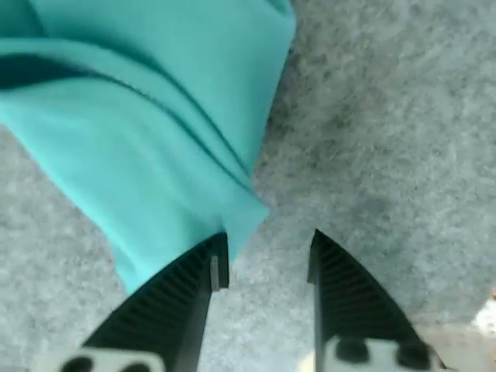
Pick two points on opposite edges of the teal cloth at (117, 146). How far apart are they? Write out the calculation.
Physical size: about 9.2 cm
Edges: (23, 146), (259, 146)
Apparent size = 259 - 23 = 236 px
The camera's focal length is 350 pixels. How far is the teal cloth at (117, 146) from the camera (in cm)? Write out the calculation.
Distance from the camera = focal length * physical size / apparent size = 350 * 9.2 / 236 = 13.6 cm
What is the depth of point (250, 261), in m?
0.181
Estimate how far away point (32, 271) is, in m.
0.171
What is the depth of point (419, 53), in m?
0.137
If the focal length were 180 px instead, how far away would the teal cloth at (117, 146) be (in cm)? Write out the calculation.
Distance from the camera = focal length * physical size / apparent size = 180 * 9.2 / 236 = 7.0 cm
